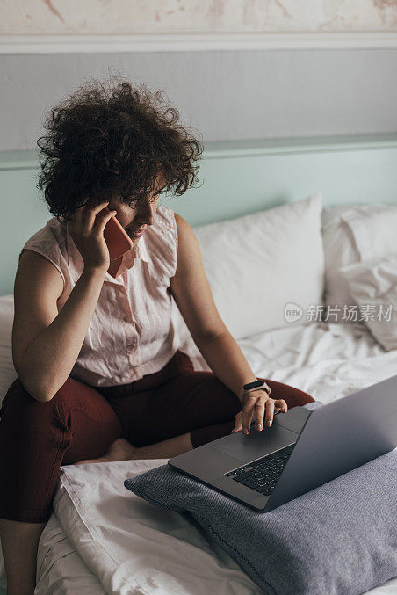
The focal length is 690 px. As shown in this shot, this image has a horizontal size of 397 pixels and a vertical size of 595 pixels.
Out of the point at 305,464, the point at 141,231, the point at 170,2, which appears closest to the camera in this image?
the point at 305,464

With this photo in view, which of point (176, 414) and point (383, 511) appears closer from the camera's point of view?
point (383, 511)

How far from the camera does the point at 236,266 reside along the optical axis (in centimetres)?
200

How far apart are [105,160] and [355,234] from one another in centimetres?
112

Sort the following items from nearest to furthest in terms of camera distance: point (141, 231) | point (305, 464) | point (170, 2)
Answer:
1. point (305, 464)
2. point (141, 231)
3. point (170, 2)

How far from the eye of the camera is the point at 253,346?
188 centimetres

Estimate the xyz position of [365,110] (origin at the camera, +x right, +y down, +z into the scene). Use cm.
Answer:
(57, -64, 237)

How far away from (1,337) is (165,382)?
400 mm

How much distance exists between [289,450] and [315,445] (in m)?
0.23

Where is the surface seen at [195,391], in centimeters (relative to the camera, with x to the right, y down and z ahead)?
(-1, 20, 144)

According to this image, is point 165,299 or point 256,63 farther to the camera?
point 256,63

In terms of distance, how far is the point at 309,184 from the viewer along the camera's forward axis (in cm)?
226

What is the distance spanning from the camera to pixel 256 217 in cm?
211

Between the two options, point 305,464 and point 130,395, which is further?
point 130,395

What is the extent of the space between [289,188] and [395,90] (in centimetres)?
54

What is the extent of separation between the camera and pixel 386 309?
6.39ft

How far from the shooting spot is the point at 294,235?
6.83 ft

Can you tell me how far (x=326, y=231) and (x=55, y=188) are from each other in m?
1.13

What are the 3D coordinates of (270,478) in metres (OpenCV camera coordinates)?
(0.11, 0.28, 1.08)

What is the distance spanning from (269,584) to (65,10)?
5.32 ft

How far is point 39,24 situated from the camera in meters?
1.91

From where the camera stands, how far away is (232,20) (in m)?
2.11

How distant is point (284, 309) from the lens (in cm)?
204
